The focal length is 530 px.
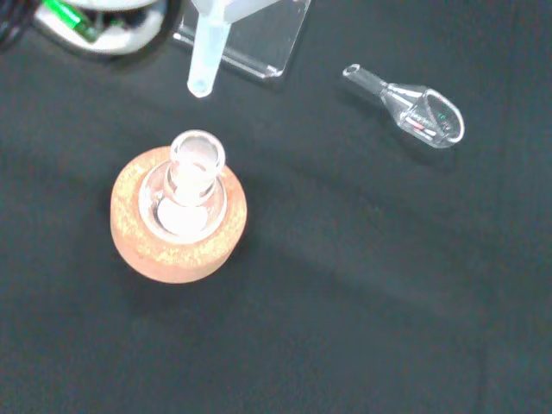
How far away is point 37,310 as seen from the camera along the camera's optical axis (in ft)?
0.956

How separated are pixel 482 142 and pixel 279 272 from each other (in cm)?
22.4

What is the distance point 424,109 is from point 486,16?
0.563ft

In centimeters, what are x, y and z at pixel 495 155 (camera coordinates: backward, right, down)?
(-44.8, 18.3, -4.4)

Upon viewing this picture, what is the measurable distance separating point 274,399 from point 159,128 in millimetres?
191

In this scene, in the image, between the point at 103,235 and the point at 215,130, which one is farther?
the point at 215,130

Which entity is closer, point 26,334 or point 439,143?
point 26,334

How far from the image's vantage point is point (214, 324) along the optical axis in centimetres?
31.8

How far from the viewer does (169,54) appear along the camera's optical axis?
386 mm

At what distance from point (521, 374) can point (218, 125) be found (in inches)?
10.84

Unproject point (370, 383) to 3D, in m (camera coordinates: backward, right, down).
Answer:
(-0.334, 0.058, 0.111)

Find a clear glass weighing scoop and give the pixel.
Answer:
(413, 109)

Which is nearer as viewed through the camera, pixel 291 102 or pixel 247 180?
pixel 247 180

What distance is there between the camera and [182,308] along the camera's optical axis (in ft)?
1.036

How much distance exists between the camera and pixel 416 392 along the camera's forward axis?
1.118ft

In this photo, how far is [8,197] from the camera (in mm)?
310

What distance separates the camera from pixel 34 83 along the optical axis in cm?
34.3

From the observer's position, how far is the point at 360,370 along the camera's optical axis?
1.099 ft
